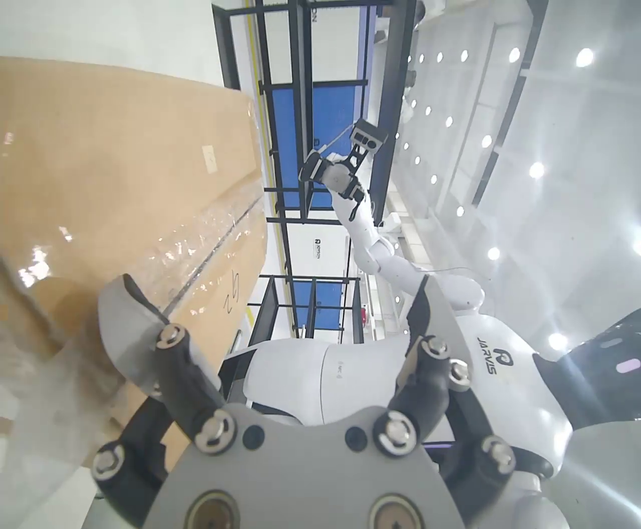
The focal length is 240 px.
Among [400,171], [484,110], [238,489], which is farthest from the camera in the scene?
[400,171]

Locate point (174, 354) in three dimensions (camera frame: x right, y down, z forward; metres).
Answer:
(-0.040, 0.026, 0.071)

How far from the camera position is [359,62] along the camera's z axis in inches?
90.70

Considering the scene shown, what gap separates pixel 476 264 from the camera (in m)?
4.436

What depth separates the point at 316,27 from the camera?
2154 millimetres

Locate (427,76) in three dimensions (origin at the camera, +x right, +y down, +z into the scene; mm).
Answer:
(2466, -3898, 4629)

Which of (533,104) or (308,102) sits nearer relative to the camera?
(308,102)

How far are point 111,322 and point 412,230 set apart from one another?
568.2 cm

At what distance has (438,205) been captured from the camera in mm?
4889

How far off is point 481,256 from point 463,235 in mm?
529

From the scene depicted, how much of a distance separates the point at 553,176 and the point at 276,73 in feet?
13.208

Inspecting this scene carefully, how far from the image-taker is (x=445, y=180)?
4.652m

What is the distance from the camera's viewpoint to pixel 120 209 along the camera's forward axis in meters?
0.108

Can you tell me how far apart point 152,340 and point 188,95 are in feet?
0.514

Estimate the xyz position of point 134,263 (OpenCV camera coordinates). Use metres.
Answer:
(-0.086, -0.003, 0.118)

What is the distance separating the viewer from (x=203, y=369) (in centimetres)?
7.5

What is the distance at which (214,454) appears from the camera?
0.051 metres

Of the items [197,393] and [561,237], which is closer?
[197,393]

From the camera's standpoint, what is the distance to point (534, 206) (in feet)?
11.463

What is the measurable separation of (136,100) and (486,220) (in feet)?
17.728

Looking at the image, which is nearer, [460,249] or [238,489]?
[238,489]

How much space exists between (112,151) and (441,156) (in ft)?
18.921

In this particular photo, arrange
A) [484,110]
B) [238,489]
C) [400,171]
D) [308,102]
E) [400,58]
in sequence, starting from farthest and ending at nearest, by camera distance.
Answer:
[400,171]
[484,110]
[308,102]
[400,58]
[238,489]
